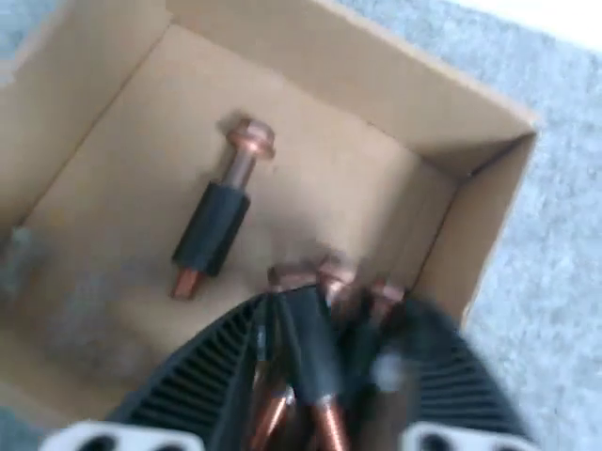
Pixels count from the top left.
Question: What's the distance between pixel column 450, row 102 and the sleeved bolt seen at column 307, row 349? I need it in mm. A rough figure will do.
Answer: 97 mm

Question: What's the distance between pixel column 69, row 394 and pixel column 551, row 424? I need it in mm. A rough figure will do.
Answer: 178 mm

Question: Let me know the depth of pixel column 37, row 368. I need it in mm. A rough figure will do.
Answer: 130 mm

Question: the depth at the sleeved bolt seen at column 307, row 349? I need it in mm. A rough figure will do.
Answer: 111 mm

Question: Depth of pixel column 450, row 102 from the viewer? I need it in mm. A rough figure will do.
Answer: 148 mm

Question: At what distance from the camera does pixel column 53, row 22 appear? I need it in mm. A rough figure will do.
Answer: 127 mm

